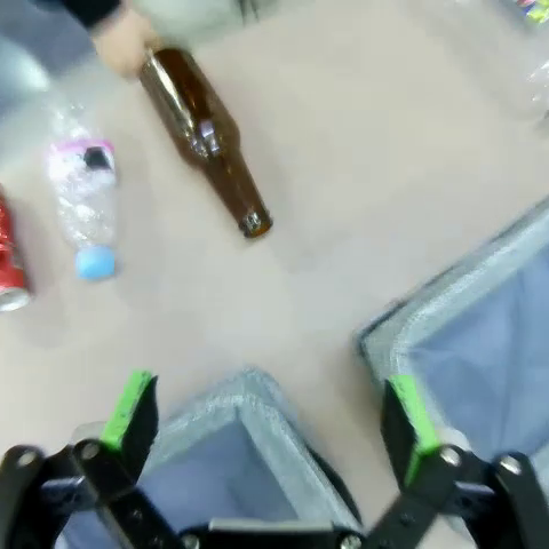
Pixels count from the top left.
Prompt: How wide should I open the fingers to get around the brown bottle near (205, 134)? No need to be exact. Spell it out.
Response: Five centimetres.

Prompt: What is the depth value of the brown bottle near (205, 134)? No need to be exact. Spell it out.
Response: Thirty-two centimetres.

